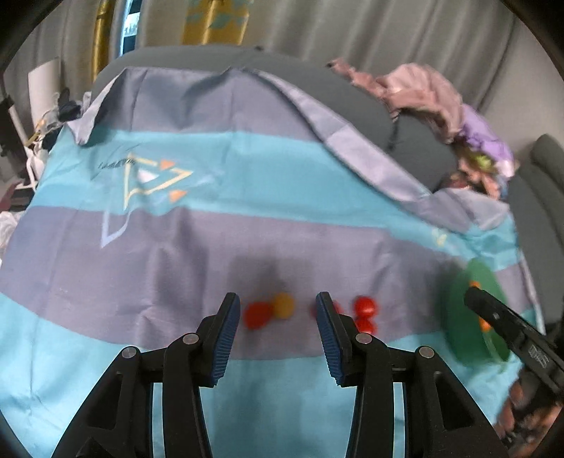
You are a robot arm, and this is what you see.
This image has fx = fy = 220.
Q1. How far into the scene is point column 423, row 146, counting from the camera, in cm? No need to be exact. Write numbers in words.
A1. forty-five centimetres

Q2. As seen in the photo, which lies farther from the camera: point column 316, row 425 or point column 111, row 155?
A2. point column 111, row 155

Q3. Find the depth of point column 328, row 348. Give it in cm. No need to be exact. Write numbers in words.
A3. eight centimetres

